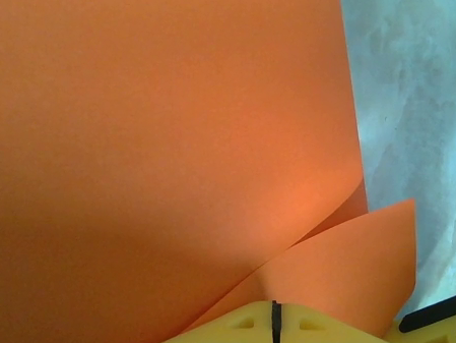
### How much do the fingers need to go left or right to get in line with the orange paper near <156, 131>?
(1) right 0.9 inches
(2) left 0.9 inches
(2) left 0.9 inches

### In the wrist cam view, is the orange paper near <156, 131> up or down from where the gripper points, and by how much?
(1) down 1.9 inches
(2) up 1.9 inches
(2) up 1.9 inches

